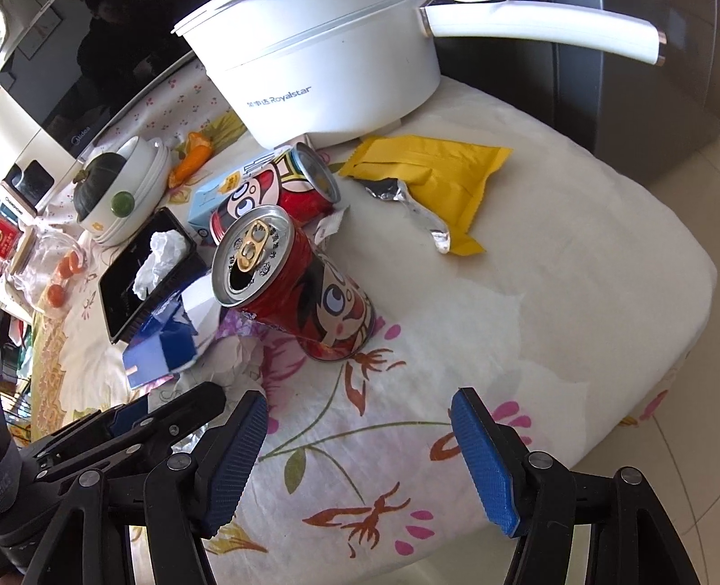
Prompt: Which lies at a shorter distance from the camera: the point at (211,65) or the point at (360,569)?
A: the point at (211,65)
B: the point at (360,569)
Response: B

Prompt: Which lies at a shorter distance from the camera: the point at (342,149) or the point at (497,480)?
A: the point at (497,480)
B: the point at (342,149)
Response: A

Prompt: Tell me how far into the scene the point at (598,285) sits, measured from the camera.
A: 7.9 centimetres
B: 14.1 centimetres
C: 25.4 centimetres
D: 4.4 centimetres
Response: B

Prompt: Give the depth of the point at (297,557) relative to the camera.
A: 12.8 centimetres
B: 27.6 centimetres
Response: A

Prompt: Let me know the depth of the point at (358,431).
A: 26.9 centimetres
B: 46.8 centimetres
C: 15.5 centimetres
D: 8.9 centimetres
Response: C

Prompt: Give an estimate of the distance between the point at (297,557) and the point at (342,149).
A: 20.2 centimetres
B: 31.1 centimetres
Response: B

